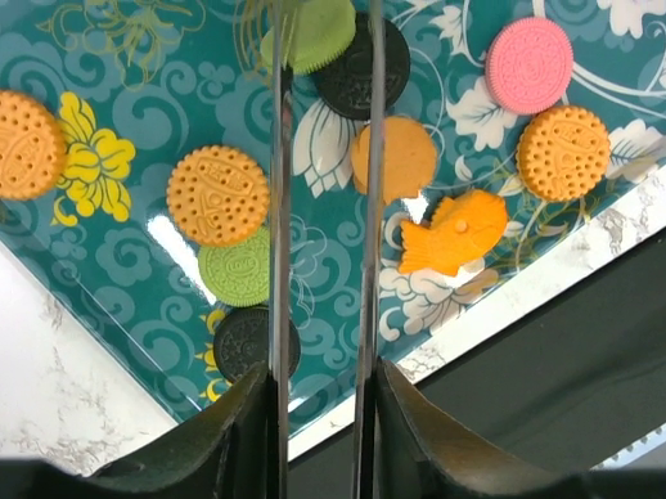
<question>If a spotlight crossed the photo starting at the right edge, would it light the teal floral tray located at (148,80) after or before lighting the centre?</question>
<answer>After</answer>
<question>Would the left arm have the shorter reach to the teal floral tray located at (148,80), if arms stood at the photo's left and right edges?</question>
<answer>Yes</answer>
<question>If you stuck a marker halfway between the orange cookie located at (8,140) and the black cookie located at (342,82), which side of the marker would the orange cookie located at (8,140) be on, left or right?</question>
<answer>Left</answer>
<question>If the camera were rotated 180 degrees about its viewing axis, would the orange cookie located at (8,140) appear to the left of the gripper?</question>
<answer>No</answer>
